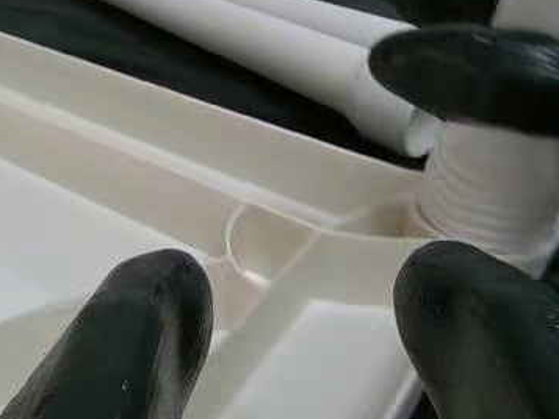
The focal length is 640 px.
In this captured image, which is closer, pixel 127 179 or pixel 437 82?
pixel 437 82

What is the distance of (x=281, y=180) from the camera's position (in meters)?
0.262

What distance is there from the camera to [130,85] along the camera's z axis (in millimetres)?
290

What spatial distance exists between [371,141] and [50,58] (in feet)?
0.541

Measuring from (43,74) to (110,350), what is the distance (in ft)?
0.934

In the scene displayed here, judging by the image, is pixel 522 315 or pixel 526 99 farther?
pixel 526 99

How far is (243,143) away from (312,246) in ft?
0.242

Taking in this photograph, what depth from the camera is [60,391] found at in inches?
2.39

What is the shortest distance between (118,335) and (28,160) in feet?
0.779

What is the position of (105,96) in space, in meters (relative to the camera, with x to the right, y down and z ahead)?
(-0.083, -0.054, 0.300)

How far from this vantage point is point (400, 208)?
9.34 inches

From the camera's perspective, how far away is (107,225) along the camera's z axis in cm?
25.6

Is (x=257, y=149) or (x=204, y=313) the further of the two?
(x=257, y=149)

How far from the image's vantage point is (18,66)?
1.065 ft

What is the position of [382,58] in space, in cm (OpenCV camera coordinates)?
(2.9, -4.2, 18.0)

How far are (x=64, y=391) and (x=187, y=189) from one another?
0.183 metres

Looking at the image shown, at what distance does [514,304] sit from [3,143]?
26.6 centimetres

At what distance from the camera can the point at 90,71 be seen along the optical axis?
300 mm

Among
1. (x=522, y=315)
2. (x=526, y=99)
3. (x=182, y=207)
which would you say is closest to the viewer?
(x=522, y=315)

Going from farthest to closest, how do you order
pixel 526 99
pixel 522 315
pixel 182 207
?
pixel 182 207, pixel 526 99, pixel 522 315

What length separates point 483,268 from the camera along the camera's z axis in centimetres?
8.4

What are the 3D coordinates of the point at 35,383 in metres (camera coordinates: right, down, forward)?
(-0.025, 0.018, 0.064)

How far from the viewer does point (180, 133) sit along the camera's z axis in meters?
0.284
